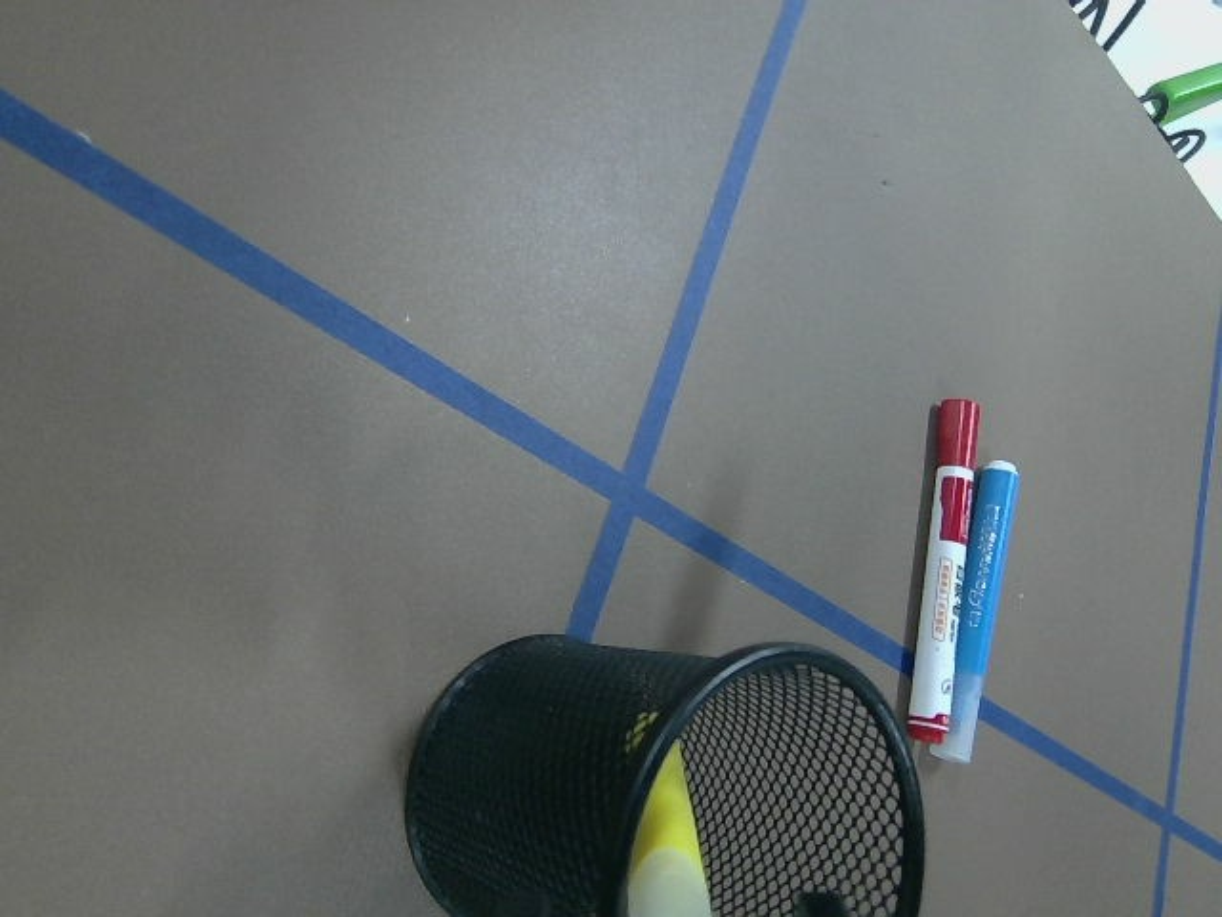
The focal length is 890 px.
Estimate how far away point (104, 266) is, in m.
0.20
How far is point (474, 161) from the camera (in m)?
0.26
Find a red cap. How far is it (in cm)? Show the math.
Pixel: (957, 411)
Opposite edges: (959, 400), (959, 465)
Span in the image = 465 - 400 = 65 px
Real span: about 2.8 cm
Distance from the camera = focal length * real span / span in the image = 890 * 2.8 / 65 = 38.3 cm
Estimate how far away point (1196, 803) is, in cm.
49.3
